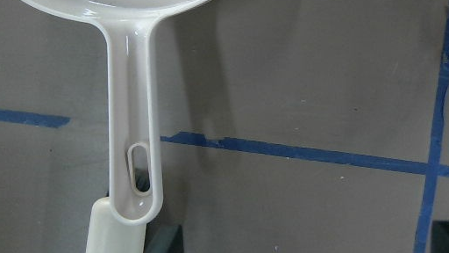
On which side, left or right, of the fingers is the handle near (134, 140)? Left.
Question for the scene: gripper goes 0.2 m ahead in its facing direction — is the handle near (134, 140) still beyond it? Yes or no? No.
